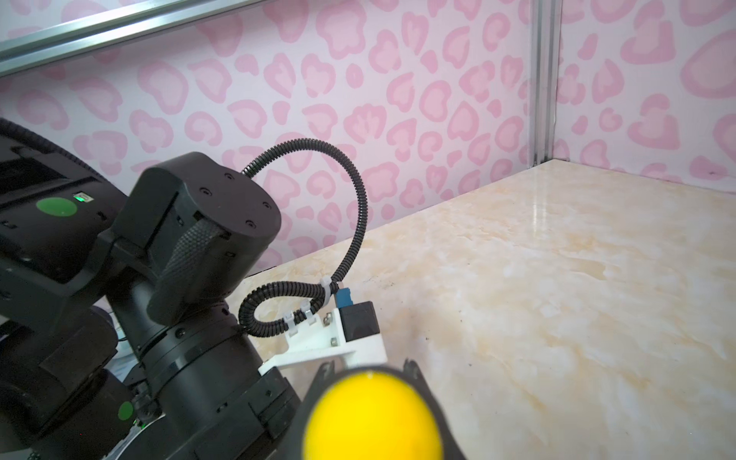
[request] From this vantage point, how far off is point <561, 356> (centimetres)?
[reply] 21.6 cm, roughly.
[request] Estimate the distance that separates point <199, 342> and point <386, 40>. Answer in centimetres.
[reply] About 51.5 cm apart.
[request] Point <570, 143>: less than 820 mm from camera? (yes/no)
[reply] Yes
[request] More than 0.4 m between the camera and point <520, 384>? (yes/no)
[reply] No
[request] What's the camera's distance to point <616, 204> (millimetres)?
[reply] Depth: 361 mm.
